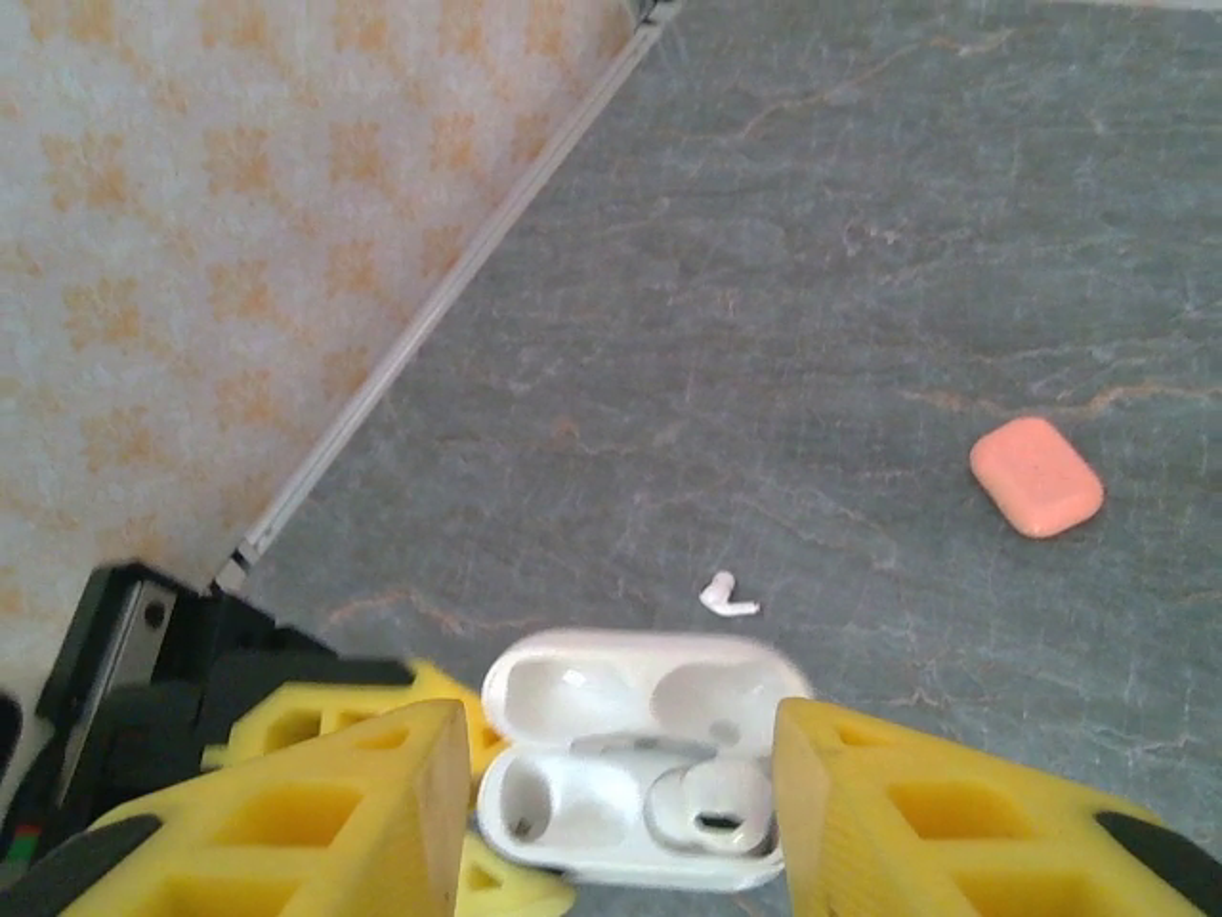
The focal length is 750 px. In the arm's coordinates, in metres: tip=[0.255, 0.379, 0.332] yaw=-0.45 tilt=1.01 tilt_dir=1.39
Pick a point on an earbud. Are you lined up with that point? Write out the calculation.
Earbud: at (711, 807)
Going straight down, the gripper lands at: (731, 771)
Gap right in the picture ~ -0.004 m
Gap up in the picture ~ -0.005 m
Picture right, in the arm's axes = (cos(yaw), sin(yaw)) = (cos(-0.45), sin(-0.45)) = (0.900, -0.435)
Picture up, in the arm's axes = (-sin(yaw), cos(yaw)) = (0.435, 0.900)
Move = gap right * picture right + gap up * picture up = -0.004 * (0.900, -0.435) + (-0.005) * (0.435, 0.900) = (-0.006, -0.003) m
New position = tip + move = (0.255, 0.379) + (-0.006, -0.003) = (0.249, 0.376) m
Distance to move = sqrt((-0.006)**2 + (-0.003)**2) = 0.007 m
Lined up (within 0.02 m)? 0.007 < 0.02, so yes
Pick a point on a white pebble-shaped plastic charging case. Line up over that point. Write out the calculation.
White pebble-shaped plastic charging case: at (566, 692)
Going straight down, the gripper lands at: (731, 771)
Gap right in the picture ~ -0.027 m
Gap up in the picture ~ 0.014 m
Picture right, in the arm's axes = (cos(yaw), sin(yaw)) = (cos(-0.45), sin(-0.45)) = (0.900, -0.435)
Picture up, in the arm's axes = (-sin(yaw), cos(yaw)) = (0.435, 0.900)
Move = gap right * picture right + gap up * picture up = -0.027 * (0.900, -0.435) + 0.014 * (0.435, 0.900) = (-0.018, 0.024) m
New position = tip + move = (0.255, 0.379) + (-0.018, 0.024) = (0.237, 0.403) m
Distance to move = sqrt((-0.018)**2 + 0.024**2) = 0.030 m
Already lined up (within 0.02 m)? 0.030 >= 0.02, so no
